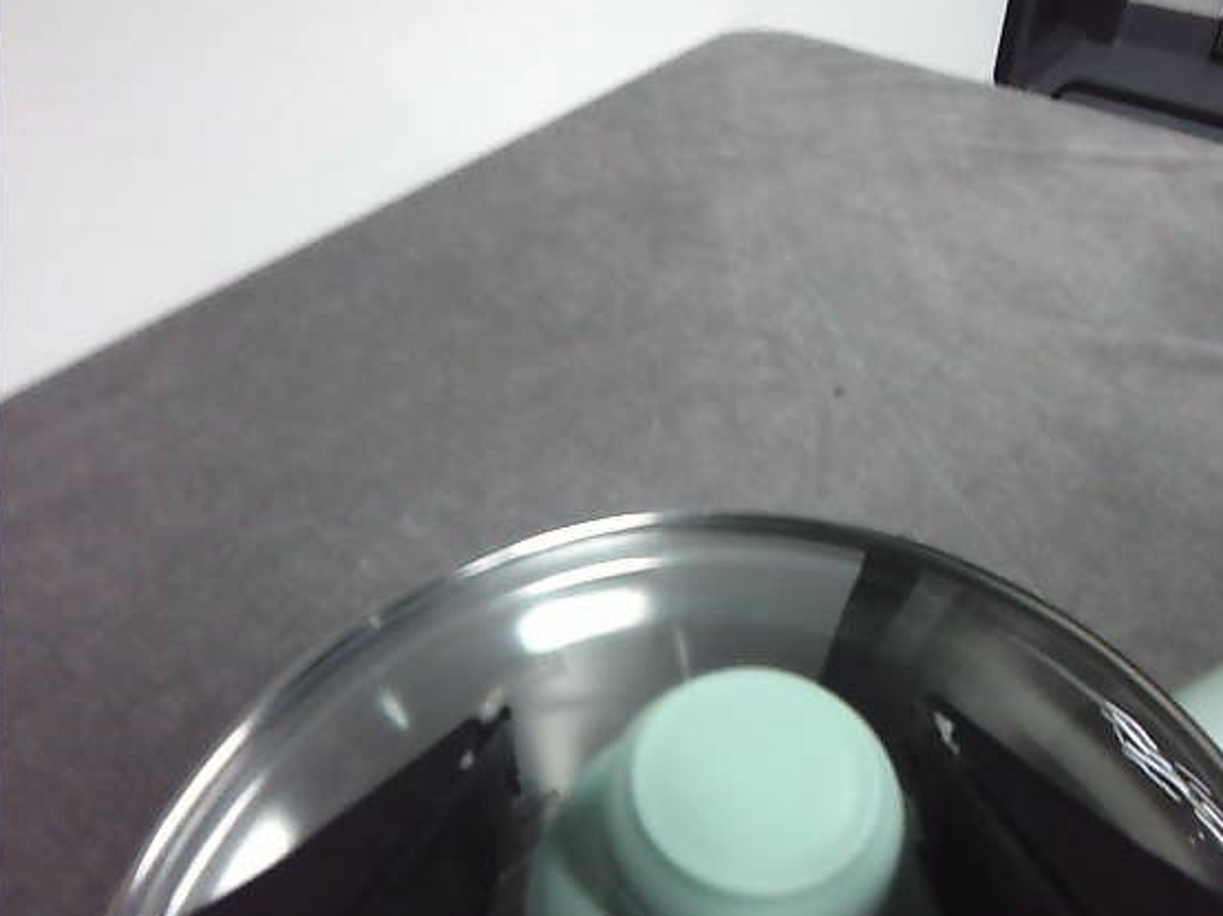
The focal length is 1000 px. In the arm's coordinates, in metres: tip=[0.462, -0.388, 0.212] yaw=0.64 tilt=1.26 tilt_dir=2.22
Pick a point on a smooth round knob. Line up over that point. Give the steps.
Smooth round knob: pixel (760, 813)
Spot straight below the gripper: (722, 731)
Error right in the picture ~ 0.004 m
Error up in the picture ~ -0.022 m
Picture right, in the arm's axes = (cos(yaw), sin(yaw)) = (cos(0.64), sin(0.64)) = (0.802, 0.597)
Picture up, in the arm's axes = (-sin(yaw), cos(yaw)) = (-0.597, 0.802)
Move = error right * picture right + error up * picture up = 0.004 * (0.802, 0.597) + (-0.022) * (-0.597, 0.802) = (0.016, -0.015) m
Goal = tip + move = (0.462, -0.388) + (0.016, -0.015) = (0.478, -0.403) m
Length of the move = sqrt(0.016**2 + (-0.015)**2) = 0.022 m
Lined up already (within 0.02 m)? 0.022 >= 0.02, so no
